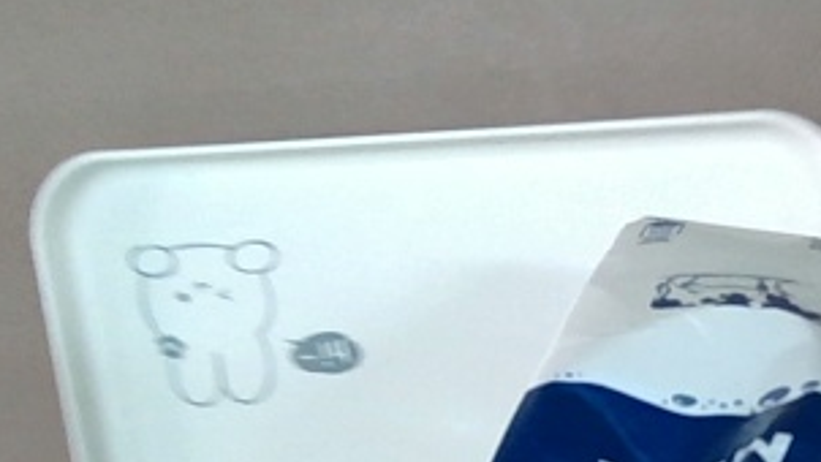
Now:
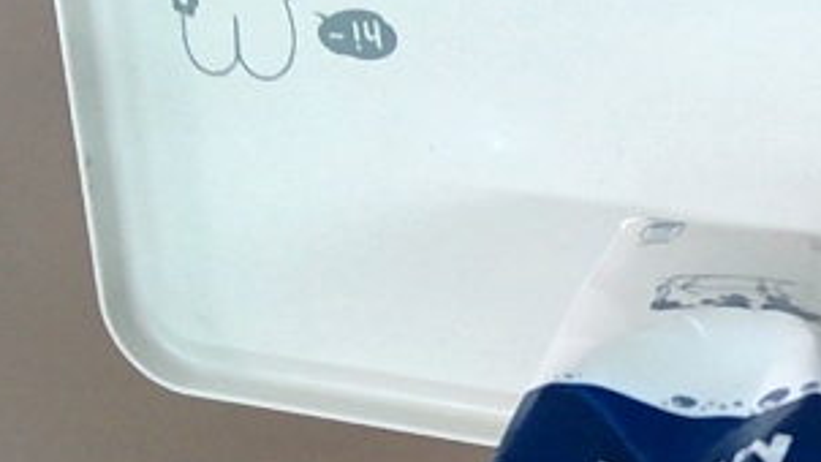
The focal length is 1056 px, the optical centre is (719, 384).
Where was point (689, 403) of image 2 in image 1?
moved
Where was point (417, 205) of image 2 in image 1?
out of view
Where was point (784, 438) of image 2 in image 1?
moved
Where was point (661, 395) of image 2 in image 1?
moved
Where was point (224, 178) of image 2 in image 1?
out of view
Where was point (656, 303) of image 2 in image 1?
moved
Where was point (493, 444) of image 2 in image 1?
out of view
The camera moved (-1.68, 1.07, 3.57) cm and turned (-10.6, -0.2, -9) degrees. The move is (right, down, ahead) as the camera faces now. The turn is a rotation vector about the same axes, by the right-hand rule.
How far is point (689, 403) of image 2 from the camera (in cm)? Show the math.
Same point in image 1: it moved, so can't triangulate
Estimated depth ≈ 18.6 cm
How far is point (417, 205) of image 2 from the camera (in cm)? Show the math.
Same point in image 1: out of view, so can't triangulate
Estimated depth ≈ 37.9 cm
